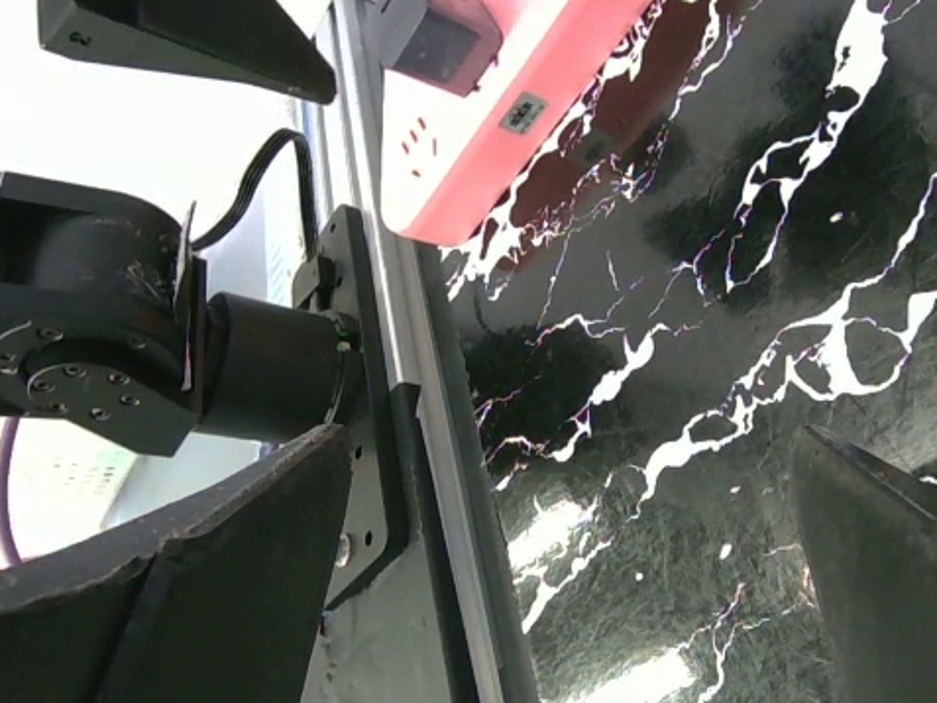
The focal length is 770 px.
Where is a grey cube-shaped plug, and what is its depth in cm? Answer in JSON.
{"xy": [439, 38], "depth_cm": 25.2}
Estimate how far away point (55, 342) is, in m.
0.261
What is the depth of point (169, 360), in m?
0.285
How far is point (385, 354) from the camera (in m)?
0.352
